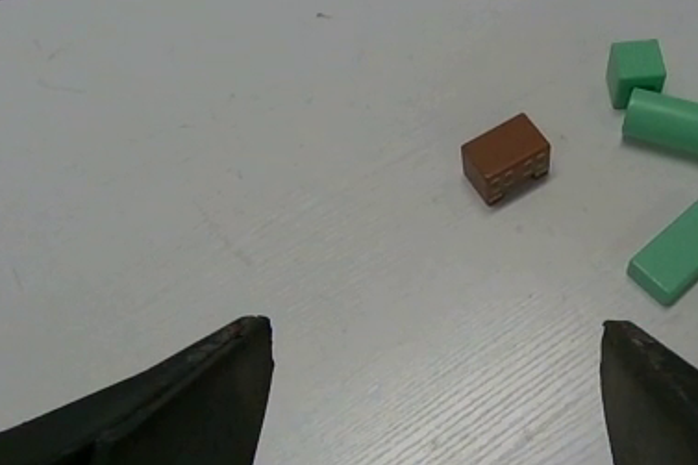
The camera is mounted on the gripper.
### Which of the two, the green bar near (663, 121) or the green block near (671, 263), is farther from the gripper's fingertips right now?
green bar

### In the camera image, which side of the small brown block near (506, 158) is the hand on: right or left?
left

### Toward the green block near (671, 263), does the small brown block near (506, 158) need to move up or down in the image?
down

